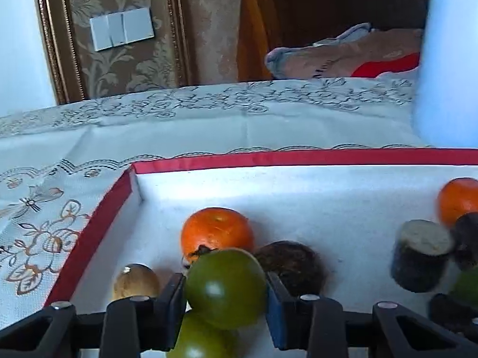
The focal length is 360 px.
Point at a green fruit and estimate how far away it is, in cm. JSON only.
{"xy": [226, 289], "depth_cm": 12.8}
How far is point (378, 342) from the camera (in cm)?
8.0
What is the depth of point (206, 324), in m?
0.14
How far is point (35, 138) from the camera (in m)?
0.45
